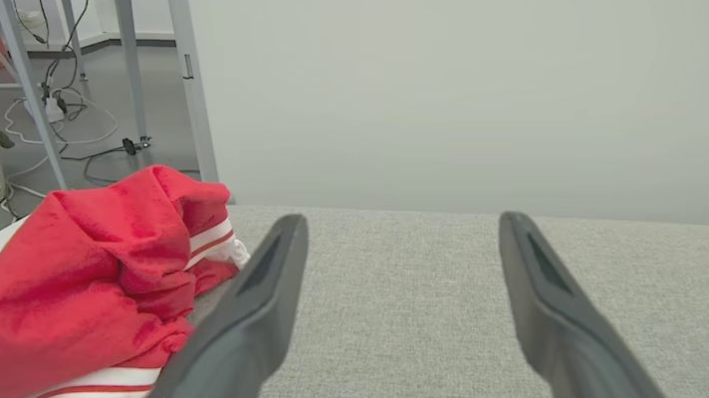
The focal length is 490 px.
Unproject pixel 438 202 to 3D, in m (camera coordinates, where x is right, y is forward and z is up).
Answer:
(0.125, 0.714, -0.005)

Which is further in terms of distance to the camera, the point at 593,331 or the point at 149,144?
the point at 149,144

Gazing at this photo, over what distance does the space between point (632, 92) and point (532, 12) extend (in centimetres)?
16.3

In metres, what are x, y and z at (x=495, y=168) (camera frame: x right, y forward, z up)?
(0.198, 0.672, 0.043)

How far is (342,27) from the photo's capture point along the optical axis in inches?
24.42

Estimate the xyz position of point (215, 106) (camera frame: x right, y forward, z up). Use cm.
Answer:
(-20.1, 71.6, 13.4)

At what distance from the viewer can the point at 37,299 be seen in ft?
0.801

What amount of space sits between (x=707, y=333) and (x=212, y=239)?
0.335 metres

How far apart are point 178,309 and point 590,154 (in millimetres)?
553

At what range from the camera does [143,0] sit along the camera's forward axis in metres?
2.876

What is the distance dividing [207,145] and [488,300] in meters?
0.537

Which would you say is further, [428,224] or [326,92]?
[326,92]

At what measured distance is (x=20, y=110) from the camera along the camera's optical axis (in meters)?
1.934

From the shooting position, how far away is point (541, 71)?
0.595 m

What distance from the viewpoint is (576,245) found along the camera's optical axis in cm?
40.7

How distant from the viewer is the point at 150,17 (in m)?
2.972

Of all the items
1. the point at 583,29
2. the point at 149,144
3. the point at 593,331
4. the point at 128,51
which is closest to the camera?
the point at 593,331

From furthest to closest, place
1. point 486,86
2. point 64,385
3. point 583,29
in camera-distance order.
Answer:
point 486,86, point 583,29, point 64,385

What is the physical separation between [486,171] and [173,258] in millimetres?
490

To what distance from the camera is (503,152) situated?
65.8cm

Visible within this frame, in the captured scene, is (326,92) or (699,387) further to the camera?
(326,92)

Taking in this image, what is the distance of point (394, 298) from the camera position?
0.345 meters

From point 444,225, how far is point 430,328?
151 mm
